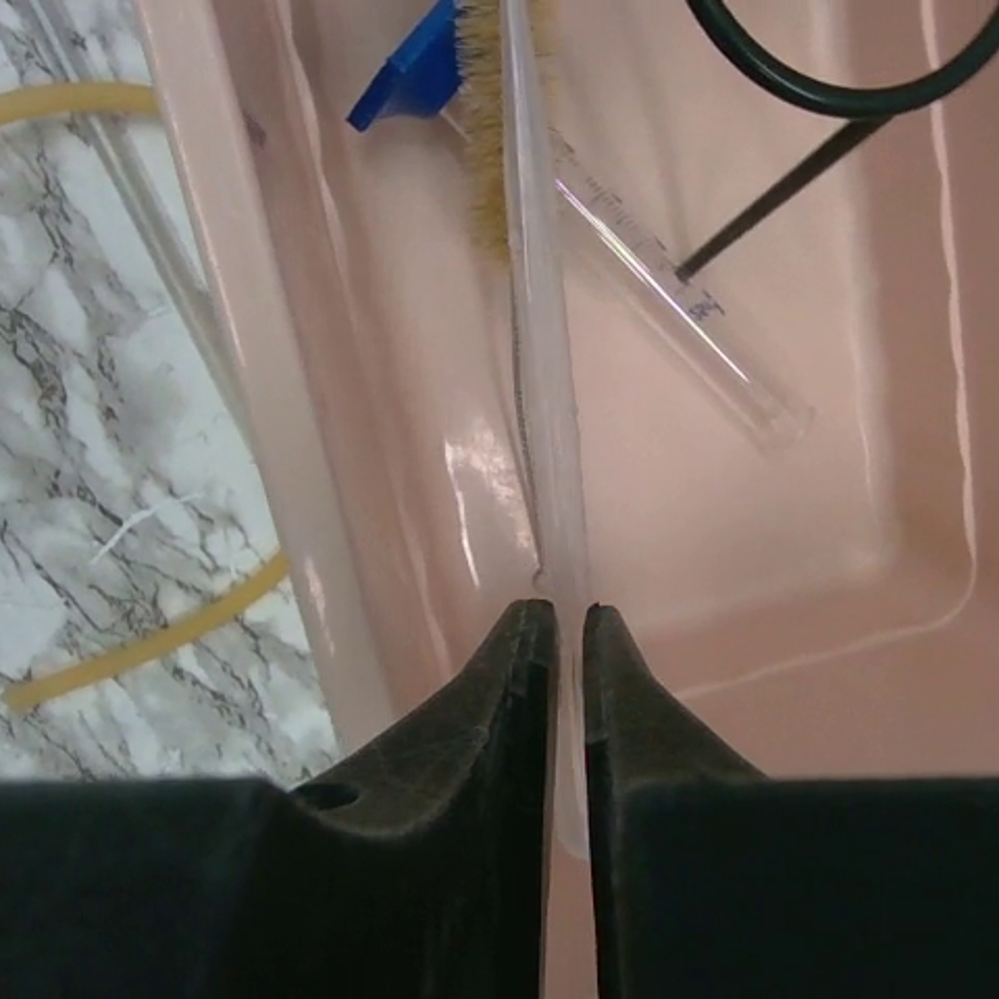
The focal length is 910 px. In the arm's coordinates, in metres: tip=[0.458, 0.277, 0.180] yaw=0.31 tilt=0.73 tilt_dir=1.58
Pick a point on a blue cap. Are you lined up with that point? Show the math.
Blue cap: pixel (417, 82)
Spot straight below the gripper: (469, 479)
Gap right in the picture ≈ -0.015 m
Gap up in the picture ≈ 0.111 m
Picture right, in the arm's axes = (cos(yaw), sin(yaw)) = (cos(0.31), sin(0.31)) = (0.952, 0.305)
Picture up, in the arm's axes = (-sin(yaw), cos(yaw)) = (-0.305, 0.952)
Move = gap right · picture right + gap up · picture up = -0.015 · (0.952, 0.305) + 0.111 · (-0.305, 0.952) = (-0.048, 0.101) m
Goal = tip + move = (0.458, 0.277) + (-0.048, 0.101) = (0.410, 0.378) m
Distance to move = √((-0.048)² + 0.101²) = 0.112 m
Lined up (within 0.02 m)? 0.112 ≥ 0.02, so no
